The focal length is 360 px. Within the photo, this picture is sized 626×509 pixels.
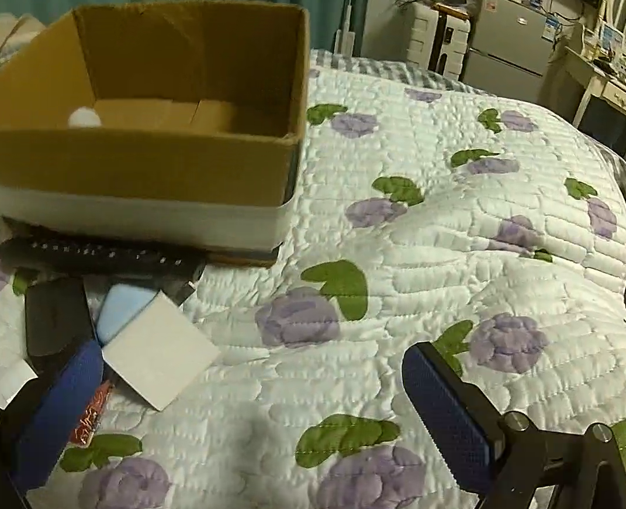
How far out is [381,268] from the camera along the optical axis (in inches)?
8.22

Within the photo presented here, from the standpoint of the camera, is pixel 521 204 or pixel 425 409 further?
pixel 521 204

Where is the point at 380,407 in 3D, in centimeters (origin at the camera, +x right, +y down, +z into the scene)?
(3.6, 7.6, 16.7)

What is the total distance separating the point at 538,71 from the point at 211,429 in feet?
5.99

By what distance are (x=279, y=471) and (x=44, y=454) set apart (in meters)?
0.12

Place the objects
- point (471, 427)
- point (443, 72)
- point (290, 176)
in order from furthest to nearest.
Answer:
point (443, 72), point (290, 176), point (471, 427)

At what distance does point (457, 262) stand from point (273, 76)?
221 millimetres

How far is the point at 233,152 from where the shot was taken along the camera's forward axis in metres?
0.15

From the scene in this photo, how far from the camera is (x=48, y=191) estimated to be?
160 mm

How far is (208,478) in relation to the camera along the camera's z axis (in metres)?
0.14

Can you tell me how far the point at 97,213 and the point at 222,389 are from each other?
12.3cm

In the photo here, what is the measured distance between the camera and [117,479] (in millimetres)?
125

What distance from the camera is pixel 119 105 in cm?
29.9

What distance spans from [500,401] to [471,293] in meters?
0.09

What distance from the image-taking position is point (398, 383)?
0.18m

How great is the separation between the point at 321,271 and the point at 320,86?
9.17 inches

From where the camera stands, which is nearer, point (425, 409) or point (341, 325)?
point (425, 409)

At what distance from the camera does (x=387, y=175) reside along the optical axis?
11.33 inches

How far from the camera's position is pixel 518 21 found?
1.15m

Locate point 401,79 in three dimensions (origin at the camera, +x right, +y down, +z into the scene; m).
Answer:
(0.115, -0.207, 0.393)

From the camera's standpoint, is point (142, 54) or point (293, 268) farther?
point (142, 54)

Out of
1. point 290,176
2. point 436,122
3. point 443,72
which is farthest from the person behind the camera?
point 443,72

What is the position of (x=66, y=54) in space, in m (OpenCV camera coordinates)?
(-0.209, -0.176, 0.225)
